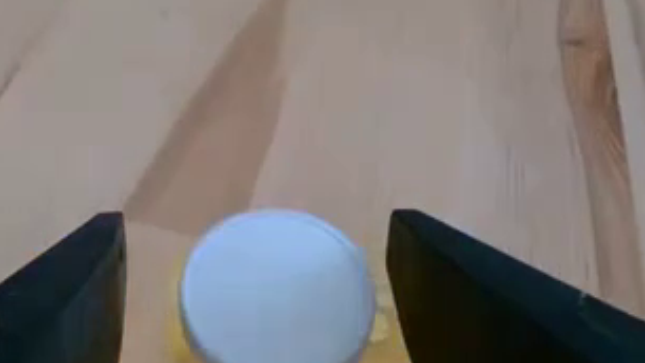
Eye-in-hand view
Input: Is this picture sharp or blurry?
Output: It is rather soft and blurry, with little fine detail.
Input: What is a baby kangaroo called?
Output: A joey
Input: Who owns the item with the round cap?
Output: The photo doesn't show who owns it, so I can't tell.
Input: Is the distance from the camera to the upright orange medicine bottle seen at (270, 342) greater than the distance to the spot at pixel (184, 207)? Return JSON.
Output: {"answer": false}
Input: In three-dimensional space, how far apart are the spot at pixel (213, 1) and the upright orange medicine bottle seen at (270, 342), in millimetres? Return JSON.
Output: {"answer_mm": 161}
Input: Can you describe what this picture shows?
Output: A round white cap on a yellow-orange container is seen from above between two dark gripper fingers, over a pale wooden surface.
